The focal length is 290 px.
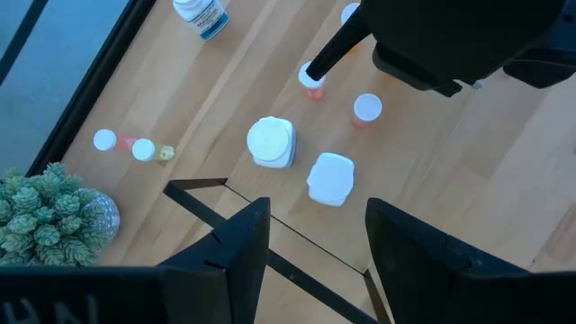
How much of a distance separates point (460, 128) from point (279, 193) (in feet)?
0.808

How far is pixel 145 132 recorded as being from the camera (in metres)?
0.425

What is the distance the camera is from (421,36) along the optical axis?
111mm

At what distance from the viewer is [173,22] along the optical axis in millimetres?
426

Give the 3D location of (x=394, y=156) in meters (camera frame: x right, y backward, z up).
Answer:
(0.121, -0.338, 0.010)

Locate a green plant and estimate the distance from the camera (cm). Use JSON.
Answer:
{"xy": [49, 216], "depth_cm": 31.2}

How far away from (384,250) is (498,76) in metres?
0.393

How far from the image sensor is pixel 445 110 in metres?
0.333

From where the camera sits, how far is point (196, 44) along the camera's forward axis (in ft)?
1.378

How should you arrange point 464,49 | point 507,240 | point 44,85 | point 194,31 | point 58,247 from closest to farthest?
point 464,49 < point 58,247 < point 507,240 < point 194,31 < point 44,85

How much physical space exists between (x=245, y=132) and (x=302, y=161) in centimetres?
10.5

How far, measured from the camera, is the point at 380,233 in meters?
0.091

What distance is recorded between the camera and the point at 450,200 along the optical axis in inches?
14.60

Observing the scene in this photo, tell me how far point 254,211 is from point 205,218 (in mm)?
139

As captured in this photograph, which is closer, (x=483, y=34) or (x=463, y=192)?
(x=483, y=34)

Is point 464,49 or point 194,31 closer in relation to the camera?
point 464,49

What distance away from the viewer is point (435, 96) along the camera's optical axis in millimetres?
335

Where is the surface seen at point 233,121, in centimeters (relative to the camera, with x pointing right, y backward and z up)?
(-8.0, -40.9, 6.0)
